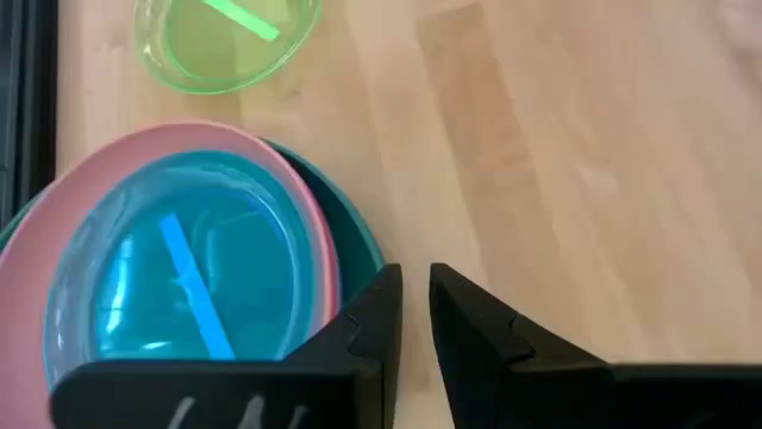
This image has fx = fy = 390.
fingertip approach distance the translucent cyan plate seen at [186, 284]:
4in.
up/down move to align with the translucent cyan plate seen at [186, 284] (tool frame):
Down by 2in.
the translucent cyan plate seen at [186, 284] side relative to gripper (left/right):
Left.
